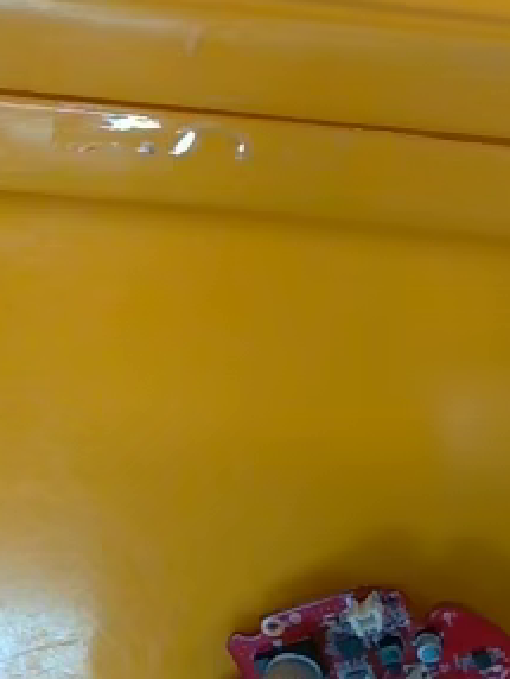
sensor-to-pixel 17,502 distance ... 239 millimeters
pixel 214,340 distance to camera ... 229 millimeters
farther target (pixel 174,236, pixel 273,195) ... Pixel 174,236
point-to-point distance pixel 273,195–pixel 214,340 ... 78 millimeters
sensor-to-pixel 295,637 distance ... 250 millimeters
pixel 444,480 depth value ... 247 millimeters
